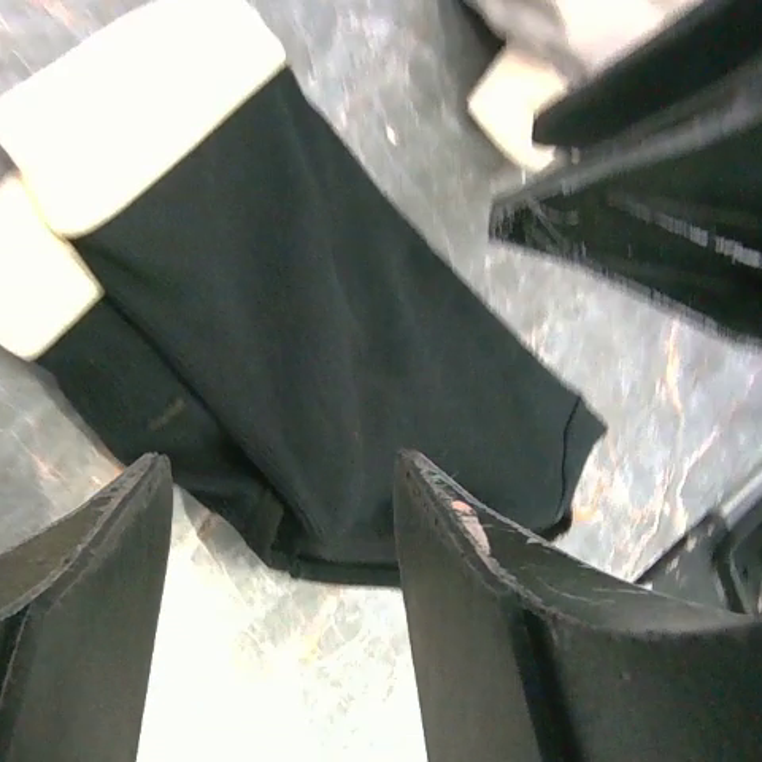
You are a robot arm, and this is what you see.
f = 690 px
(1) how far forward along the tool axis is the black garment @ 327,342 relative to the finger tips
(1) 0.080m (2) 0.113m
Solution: 1
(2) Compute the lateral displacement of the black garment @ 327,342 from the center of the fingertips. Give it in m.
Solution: 0.015m to the right.
